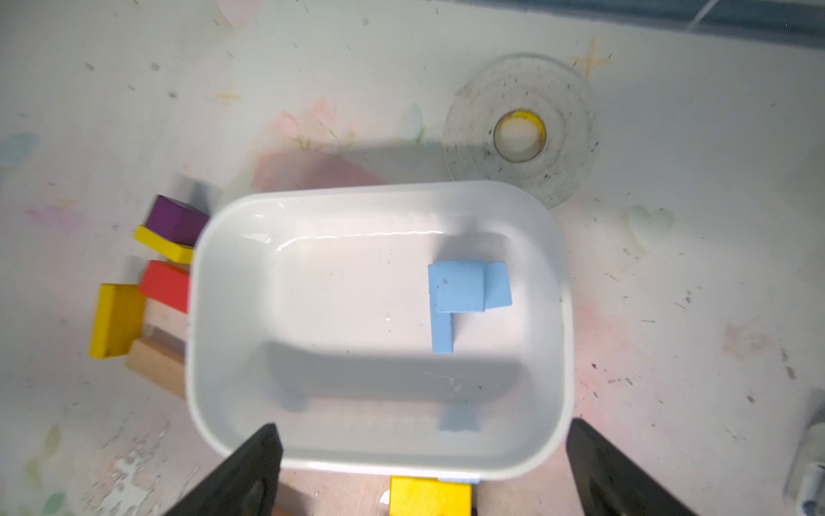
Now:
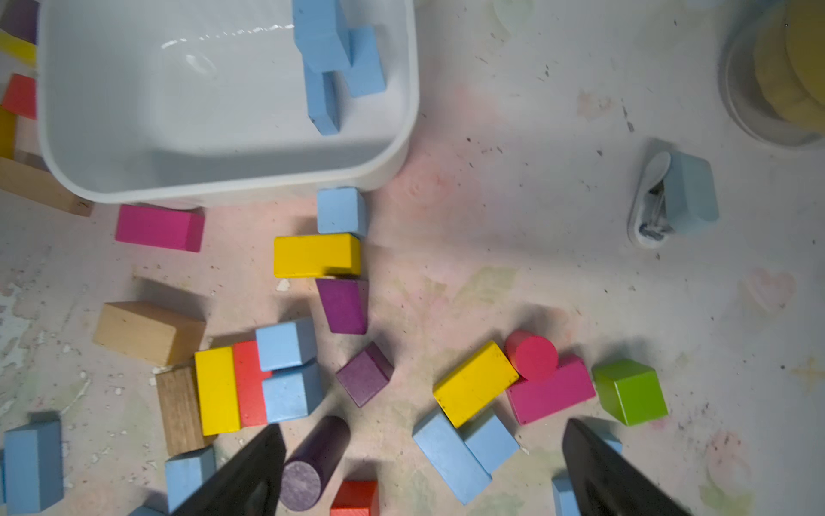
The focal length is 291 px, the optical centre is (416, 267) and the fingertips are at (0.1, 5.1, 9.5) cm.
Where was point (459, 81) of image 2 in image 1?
[587, 299]
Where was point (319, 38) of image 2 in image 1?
[458, 296]
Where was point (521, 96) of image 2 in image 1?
[657, 322]
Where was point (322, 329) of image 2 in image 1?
out of view
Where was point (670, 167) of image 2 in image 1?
out of view
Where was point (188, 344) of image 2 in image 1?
out of view
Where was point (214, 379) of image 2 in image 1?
out of view
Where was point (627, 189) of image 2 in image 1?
[784, 447]
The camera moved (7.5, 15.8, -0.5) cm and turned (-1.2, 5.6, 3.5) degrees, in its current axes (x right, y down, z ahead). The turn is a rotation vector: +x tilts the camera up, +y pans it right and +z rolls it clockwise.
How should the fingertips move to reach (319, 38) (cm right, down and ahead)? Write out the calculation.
In image 1: (458, 296)
Lens distortion: small
Corrected for the turn = (458, 296) rotated by (1.2, -5.6, -3.5) degrees = (431, 288)
Parallax in y = 288 - 38 = 250 px
Pixels from centre = 288 - 267 = 21 px
Depth = (focal length * move down - pixels from centre * move ahead) / parallax = (291 * 15.8 - 21 * (-0.5)) / 250 = (4597.8 - (-10.5)) / 250 = 4608.3 / 250 = 18.4 cm
Right of the camera ≈ -6.2 cm
Down from the camera ≈ -13.6 cm
From the fingertips = (right, down, depth) - fingertips = (-6.2, -13.6, 18.4) - (0.1, 5.1, 9.5) = (-6.3, -18.7, 8.9) cm
Would the fingertips close on that exact spot? no
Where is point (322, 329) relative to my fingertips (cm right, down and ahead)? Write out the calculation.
In image 1: out of view, so can't triangulate
Depth ≈ 23.7 cm
Right of the camera ≈ -7.7 cm
Down from the camera ≈ 4.7 cm
From the fingertips = (right, down, depth) - fingertips = (-7.7, 4.7, 23.7) - (0.1, 5.1, 9.5) = (-7.8, -0.4, 14.2) cm
Would the fingertips close on that exact spot? no
